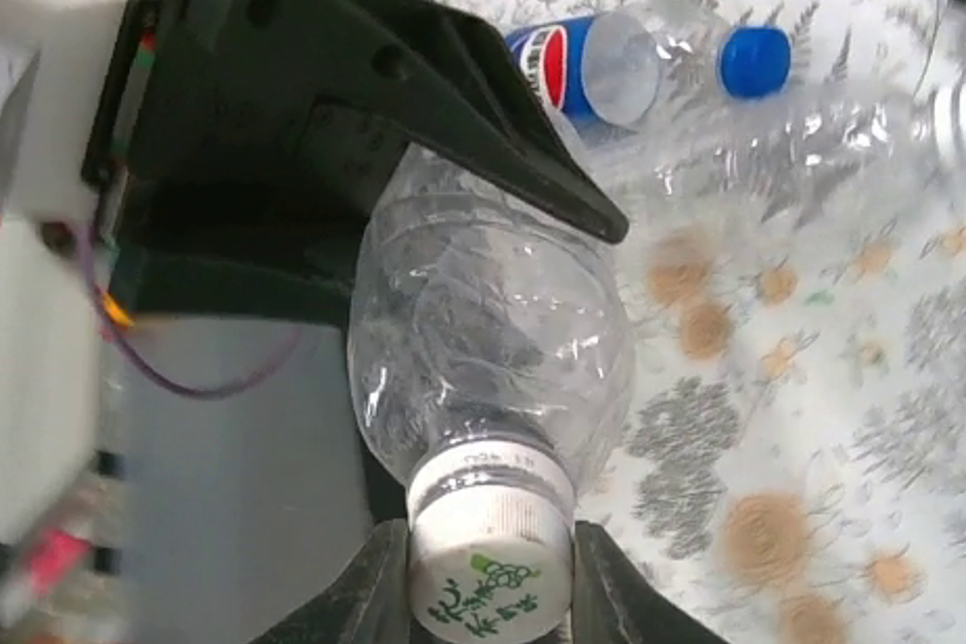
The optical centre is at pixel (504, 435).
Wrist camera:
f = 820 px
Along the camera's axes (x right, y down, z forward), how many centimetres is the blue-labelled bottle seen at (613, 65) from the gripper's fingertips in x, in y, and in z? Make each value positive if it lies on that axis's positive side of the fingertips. (5.7, -20.8, 26.8)
